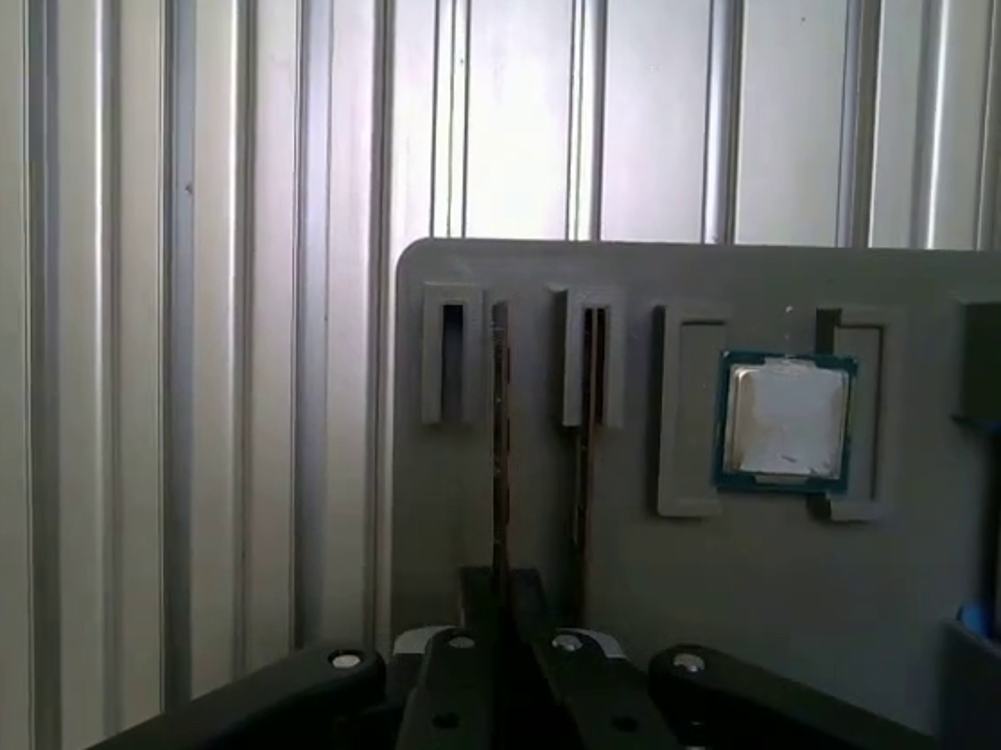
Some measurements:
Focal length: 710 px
width across the square CPU chip = 35 mm
the square CPU chip depth (from camera) = 187 mm
